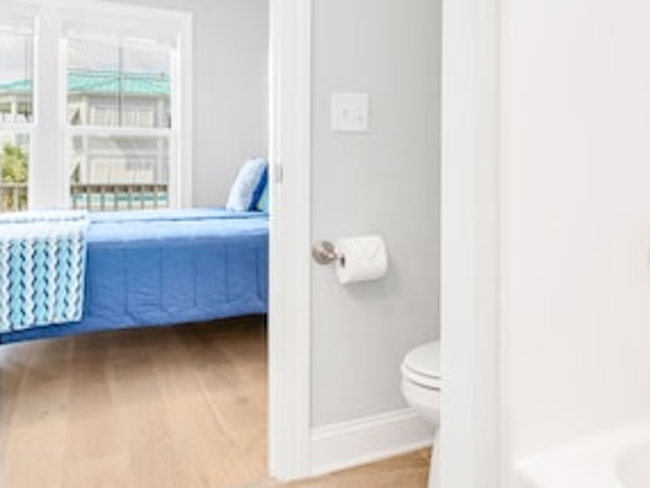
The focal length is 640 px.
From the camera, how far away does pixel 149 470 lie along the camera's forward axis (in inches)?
84.8

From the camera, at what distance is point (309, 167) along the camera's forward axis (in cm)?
192

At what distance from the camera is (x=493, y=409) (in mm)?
1097

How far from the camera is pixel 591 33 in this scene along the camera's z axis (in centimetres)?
99

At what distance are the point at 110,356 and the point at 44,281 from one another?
585 mm

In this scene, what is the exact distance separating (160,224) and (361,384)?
197cm

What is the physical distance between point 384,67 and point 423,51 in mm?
158

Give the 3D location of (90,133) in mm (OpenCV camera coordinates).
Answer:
(-1798, -912, 5590)

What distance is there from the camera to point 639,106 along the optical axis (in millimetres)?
1046

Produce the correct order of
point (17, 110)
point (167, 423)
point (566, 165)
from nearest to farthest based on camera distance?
point (566, 165) < point (167, 423) < point (17, 110)

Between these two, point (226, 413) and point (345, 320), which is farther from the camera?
point (226, 413)

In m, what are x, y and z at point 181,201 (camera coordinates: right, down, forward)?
(-1.12, -0.37, 5.66)

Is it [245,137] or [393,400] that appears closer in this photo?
[393,400]

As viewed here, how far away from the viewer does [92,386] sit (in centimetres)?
297

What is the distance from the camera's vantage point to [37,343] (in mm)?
3669

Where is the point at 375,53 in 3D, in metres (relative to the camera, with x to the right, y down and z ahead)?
(0.16, -0.60, 1.97)

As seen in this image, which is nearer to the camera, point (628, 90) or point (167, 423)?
point (628, 90)

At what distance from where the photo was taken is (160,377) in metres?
3.04

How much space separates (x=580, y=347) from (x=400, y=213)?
3.49 feet

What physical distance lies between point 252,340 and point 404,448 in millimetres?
1551

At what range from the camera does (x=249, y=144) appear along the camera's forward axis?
5.79m

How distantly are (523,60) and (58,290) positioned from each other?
249cm

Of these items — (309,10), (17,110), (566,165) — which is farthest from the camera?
(17,110)
